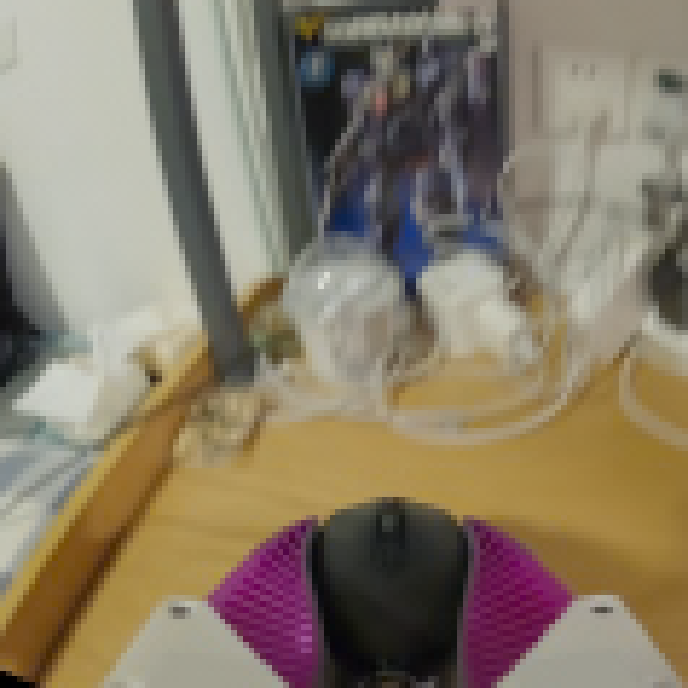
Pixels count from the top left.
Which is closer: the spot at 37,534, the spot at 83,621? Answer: The spot at 83,621.
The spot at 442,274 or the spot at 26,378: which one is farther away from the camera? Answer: The spot at 26,378.
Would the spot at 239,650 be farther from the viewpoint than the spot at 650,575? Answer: Nope.
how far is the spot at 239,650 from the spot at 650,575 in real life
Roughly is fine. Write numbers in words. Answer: Twenty-six centimetres.
